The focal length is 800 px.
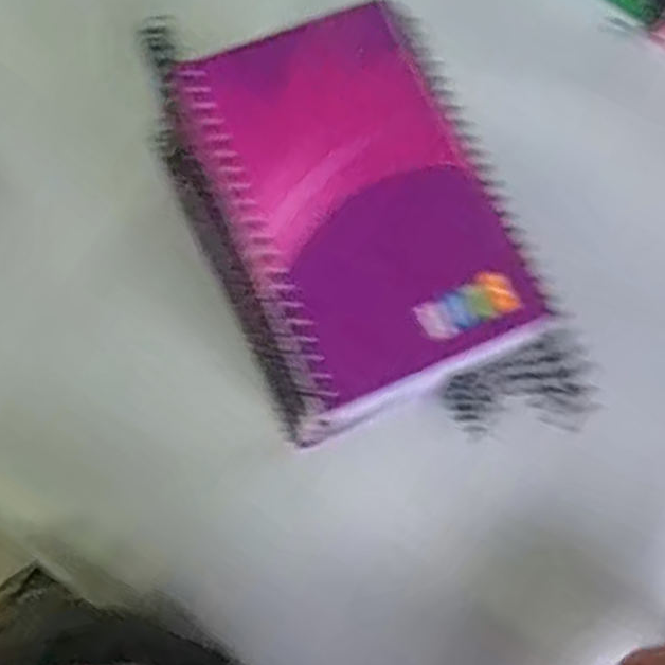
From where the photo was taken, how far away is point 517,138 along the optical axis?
0.576 meters

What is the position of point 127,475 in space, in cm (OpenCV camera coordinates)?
(-11.6, 8.2, 45.6)

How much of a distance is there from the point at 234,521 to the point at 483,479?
0.143 m

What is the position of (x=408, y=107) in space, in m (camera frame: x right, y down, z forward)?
(0.026, -0.078, 0.280)

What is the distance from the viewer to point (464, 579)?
1.466ft

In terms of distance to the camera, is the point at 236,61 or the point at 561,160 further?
the point at 561,160

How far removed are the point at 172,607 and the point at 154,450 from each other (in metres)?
0.087

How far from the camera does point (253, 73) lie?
0.281m

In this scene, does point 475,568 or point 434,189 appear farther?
point 475,568

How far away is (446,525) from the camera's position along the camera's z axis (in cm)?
45.2

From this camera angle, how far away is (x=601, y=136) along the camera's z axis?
557mm

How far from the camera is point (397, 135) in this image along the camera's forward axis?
277 mm

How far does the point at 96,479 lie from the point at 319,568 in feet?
0.443

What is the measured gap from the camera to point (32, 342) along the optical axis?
467 millimetres

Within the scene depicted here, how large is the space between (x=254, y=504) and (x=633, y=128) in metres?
0.356

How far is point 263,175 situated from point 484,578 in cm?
28.1

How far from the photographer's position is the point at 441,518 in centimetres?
45.3

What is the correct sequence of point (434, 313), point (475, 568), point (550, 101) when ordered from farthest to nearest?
point (550, 101), point (475, 568), point (434, 313)

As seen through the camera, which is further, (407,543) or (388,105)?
(407,543)

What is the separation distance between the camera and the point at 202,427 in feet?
1.528

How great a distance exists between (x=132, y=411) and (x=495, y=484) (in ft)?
0.695

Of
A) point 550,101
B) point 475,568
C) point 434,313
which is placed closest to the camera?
point 434,313

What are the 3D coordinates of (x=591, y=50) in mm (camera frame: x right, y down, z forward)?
(176, -192, 549)
